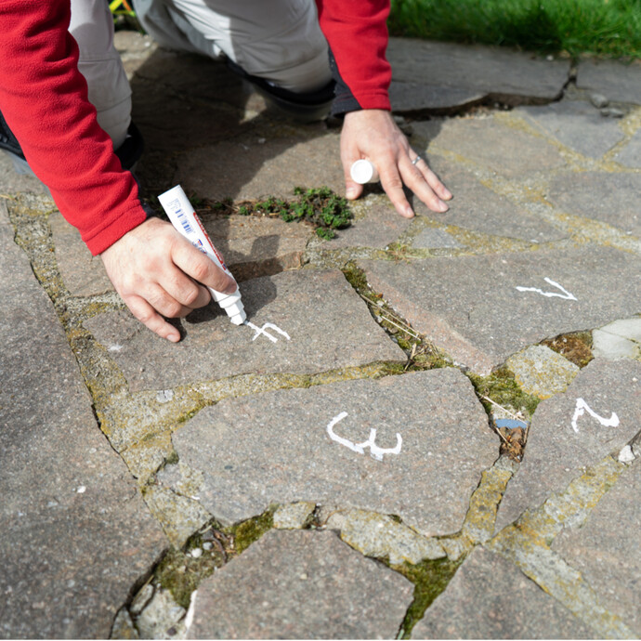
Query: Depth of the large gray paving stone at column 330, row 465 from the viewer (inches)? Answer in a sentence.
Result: The large gray paving stone at column 330, row 465 has a depth from the camera of 33.9 in.
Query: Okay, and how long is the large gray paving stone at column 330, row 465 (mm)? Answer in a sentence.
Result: Measured end to end, the large gray paving stone at column 330, row 465 is approximately 287 mm.
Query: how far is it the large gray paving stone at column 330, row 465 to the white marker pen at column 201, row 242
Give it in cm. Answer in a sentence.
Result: Taking depth into account, the large gray paving stone at column 330, row 465 and the white marker pen at column 201, row 242 are 26.0 cm apart.
